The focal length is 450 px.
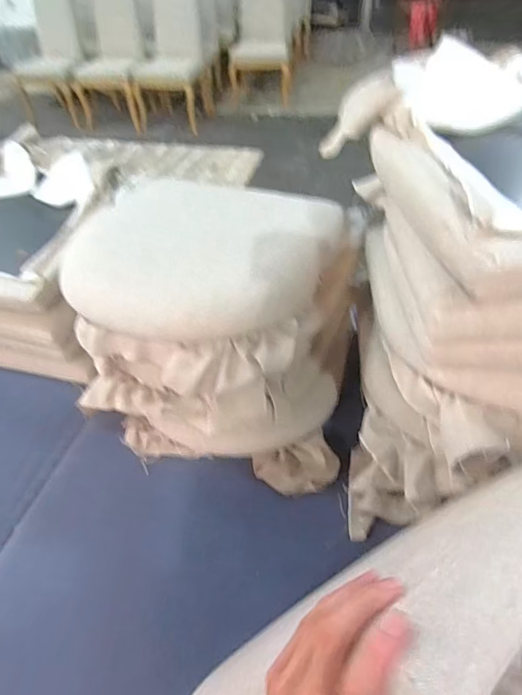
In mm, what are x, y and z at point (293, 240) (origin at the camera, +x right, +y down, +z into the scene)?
(55, -178, 758)

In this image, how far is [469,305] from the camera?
0.45 m

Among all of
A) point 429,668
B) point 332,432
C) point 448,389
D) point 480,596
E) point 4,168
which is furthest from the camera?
point 4,168

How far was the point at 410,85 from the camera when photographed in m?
0.59

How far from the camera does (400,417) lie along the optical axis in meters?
0.74

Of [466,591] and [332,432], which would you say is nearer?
[466,591]

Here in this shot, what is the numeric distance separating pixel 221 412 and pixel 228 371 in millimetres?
85

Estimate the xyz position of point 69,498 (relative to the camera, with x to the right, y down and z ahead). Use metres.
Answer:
(-0.360, 0.285, 0.840)

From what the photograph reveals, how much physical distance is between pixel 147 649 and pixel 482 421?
0.58m

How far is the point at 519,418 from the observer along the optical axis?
1.817 feet

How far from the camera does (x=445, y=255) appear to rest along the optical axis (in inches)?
16.89

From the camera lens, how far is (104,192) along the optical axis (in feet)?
3.40

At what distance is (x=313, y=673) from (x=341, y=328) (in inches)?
31.14

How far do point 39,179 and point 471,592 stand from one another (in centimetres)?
119.3

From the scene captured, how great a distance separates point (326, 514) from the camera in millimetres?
789

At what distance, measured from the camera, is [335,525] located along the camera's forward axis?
77.7cm

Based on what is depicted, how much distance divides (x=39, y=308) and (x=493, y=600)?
0.84 m

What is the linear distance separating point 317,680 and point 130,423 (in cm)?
72.5

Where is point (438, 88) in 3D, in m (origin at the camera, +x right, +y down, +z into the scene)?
(0.228, -0.333, 0.588)

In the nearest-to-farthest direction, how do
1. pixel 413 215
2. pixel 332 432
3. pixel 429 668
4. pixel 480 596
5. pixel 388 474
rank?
pixel 429 668 → pixel 480 596 → pixel 413 215 → pixel 388 474 → pixel 332 432

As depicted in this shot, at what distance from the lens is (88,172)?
1072 millimetres

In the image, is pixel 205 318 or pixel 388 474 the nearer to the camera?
pixel 205 318

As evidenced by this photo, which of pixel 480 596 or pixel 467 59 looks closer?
pixel 480 596
